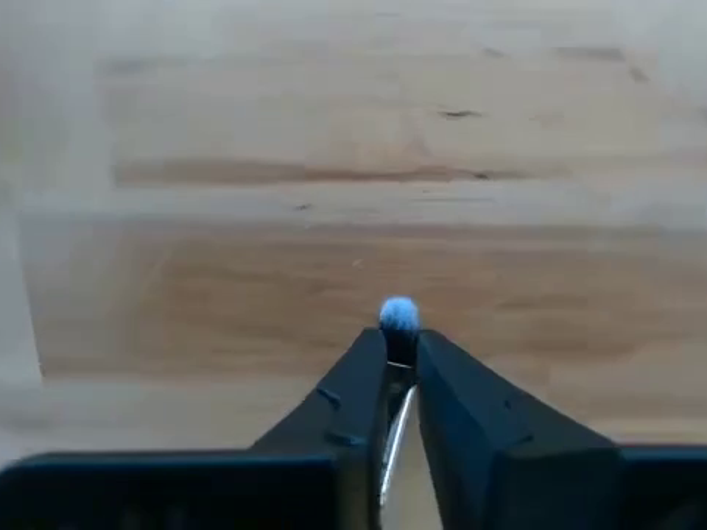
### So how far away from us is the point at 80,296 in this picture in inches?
Around 3.8 in.

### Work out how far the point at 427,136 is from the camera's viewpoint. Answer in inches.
Around 3.7 in.

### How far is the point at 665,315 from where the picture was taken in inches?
Around 4.1 in.

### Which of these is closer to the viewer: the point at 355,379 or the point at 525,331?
The point at 355,379.

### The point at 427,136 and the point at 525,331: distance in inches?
Around 1.8 in.

